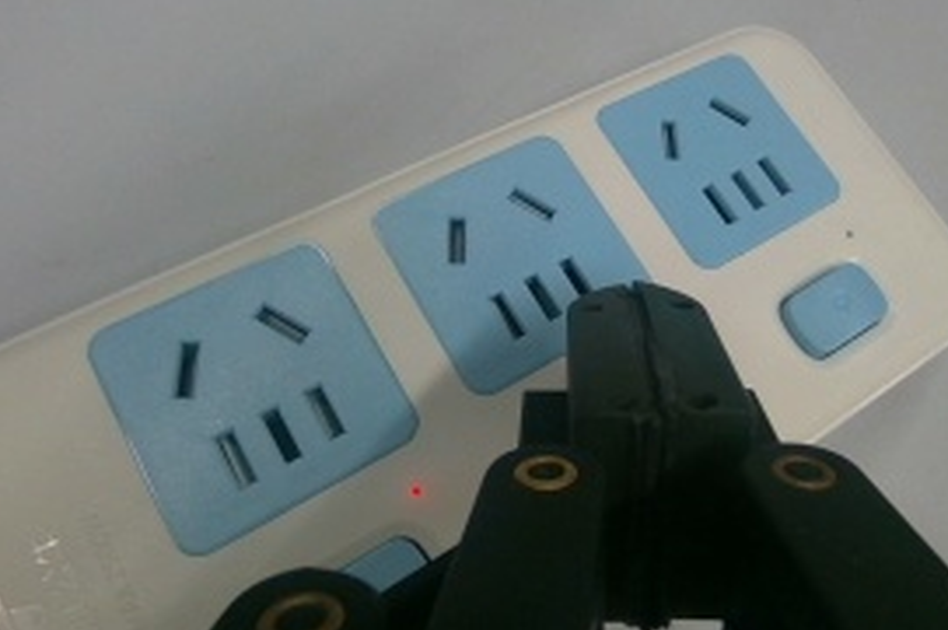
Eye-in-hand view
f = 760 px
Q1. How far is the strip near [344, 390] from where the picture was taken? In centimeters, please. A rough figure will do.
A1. Approx. 11 cm

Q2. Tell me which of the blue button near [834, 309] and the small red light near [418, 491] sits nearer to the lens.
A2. The small red light

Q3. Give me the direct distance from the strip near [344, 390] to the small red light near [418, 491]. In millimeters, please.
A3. Approx. 18 mm

